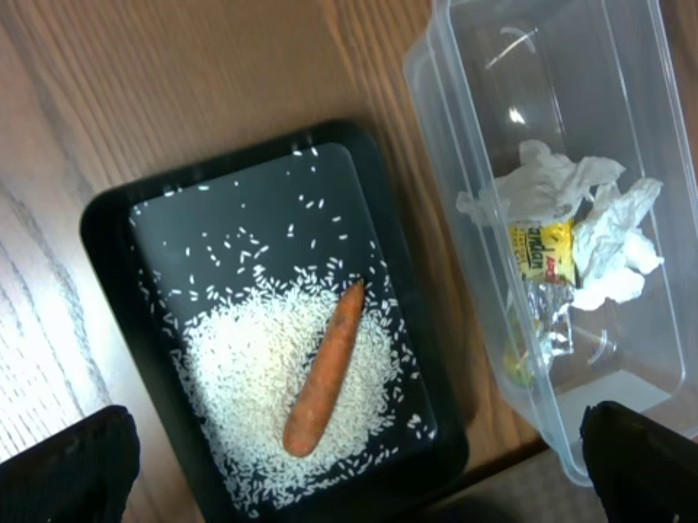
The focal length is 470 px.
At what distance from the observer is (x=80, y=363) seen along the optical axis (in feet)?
1.065

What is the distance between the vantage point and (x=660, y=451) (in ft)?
0.237

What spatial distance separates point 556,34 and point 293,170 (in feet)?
0.711

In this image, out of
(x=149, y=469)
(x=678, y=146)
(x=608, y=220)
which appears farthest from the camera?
(x=149, y=469)

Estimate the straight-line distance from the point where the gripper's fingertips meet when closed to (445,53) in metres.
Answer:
0.219

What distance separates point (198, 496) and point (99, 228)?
0.192 metres

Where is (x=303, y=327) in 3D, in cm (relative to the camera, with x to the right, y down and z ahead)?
(-3.3, 4.8, 34.7)

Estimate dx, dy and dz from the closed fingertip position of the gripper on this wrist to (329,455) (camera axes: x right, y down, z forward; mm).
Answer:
(-16, 116, 268)

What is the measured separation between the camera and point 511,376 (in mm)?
356

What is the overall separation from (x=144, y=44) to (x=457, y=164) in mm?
218

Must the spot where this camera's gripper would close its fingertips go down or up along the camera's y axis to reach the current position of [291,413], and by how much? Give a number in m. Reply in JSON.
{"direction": "down", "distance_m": 0.075}

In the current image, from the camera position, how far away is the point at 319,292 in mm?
346

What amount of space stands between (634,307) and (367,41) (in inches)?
11.26

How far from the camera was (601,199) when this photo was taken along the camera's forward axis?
324 mm

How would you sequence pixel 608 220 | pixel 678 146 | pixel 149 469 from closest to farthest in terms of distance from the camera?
pixel 678 146 → pixel 608 220 → pixel 149 469

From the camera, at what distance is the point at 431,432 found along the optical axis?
0.379 m

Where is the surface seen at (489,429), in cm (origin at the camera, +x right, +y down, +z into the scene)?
(11.7, 14.0, 39.1)

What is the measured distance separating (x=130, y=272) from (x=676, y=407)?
1.290ft

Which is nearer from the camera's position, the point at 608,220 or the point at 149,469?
the point at 608,220

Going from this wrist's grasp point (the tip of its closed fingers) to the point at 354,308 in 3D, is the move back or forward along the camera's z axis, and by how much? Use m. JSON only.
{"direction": "forward", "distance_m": 0.244}

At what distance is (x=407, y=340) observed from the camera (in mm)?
365

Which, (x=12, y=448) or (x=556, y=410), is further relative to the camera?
(x=12, y=448)

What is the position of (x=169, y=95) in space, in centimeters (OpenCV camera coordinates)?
(-11.9, -11.1, 31.4)

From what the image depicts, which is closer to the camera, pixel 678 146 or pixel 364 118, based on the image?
pixel 678 146

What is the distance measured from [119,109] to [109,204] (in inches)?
2.54

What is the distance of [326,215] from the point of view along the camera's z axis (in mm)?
342

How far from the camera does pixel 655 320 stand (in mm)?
350
